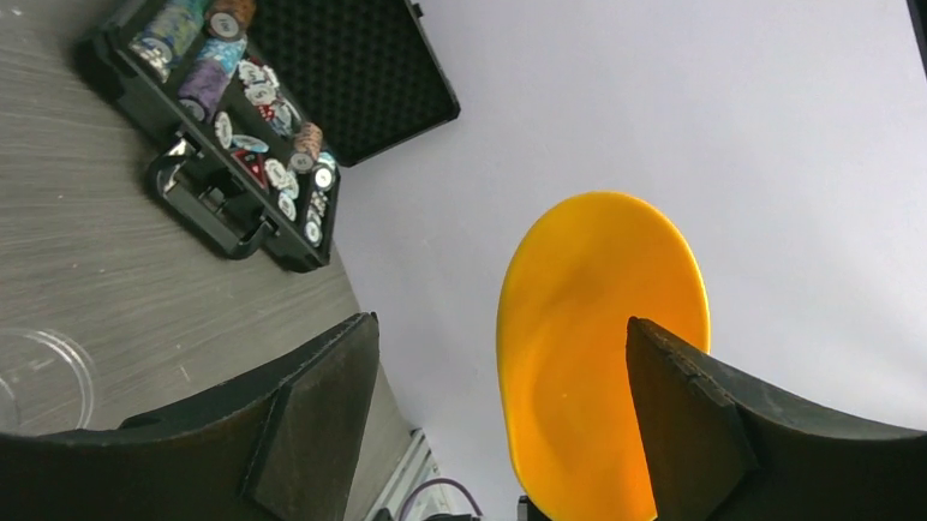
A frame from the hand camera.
Where's the orange scoop relative to the claw, left or right? Answer: right
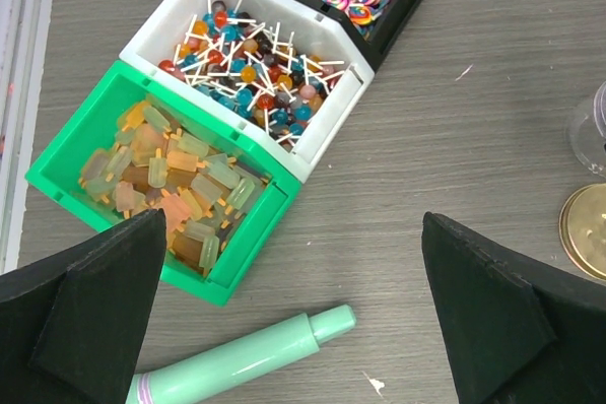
Where's the mint-green pen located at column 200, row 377 relative to the claw, left or right? Answer: left
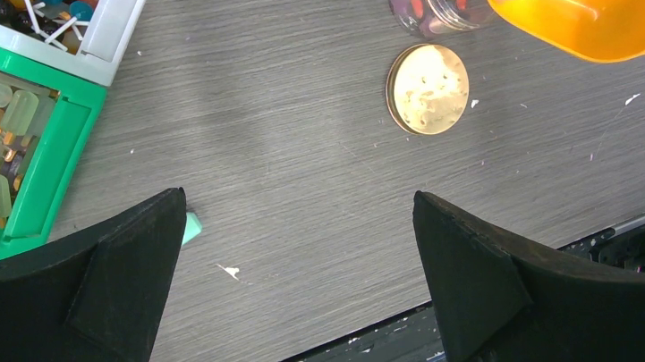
Where's the gold disc relative to the claw, left or right? Answer: right
